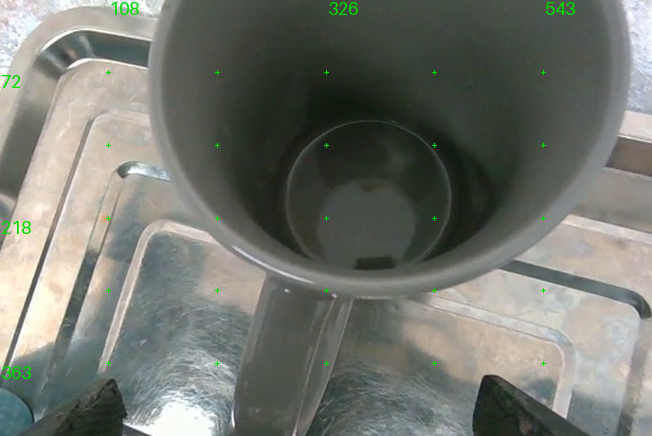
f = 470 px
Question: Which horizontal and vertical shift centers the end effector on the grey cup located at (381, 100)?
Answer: right by 0.029 m, up by 0.043 m

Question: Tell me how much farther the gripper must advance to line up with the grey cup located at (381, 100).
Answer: about 0.098 m

